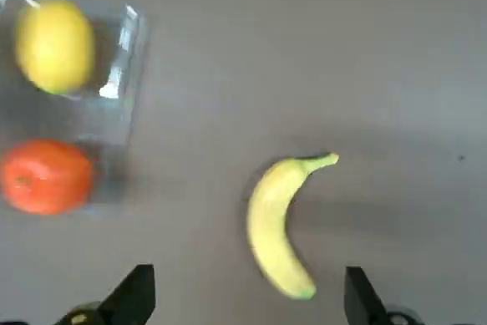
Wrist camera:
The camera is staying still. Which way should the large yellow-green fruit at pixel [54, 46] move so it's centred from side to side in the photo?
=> right
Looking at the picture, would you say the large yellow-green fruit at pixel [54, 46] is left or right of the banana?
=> left
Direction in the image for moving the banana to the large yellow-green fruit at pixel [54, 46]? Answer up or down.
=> up
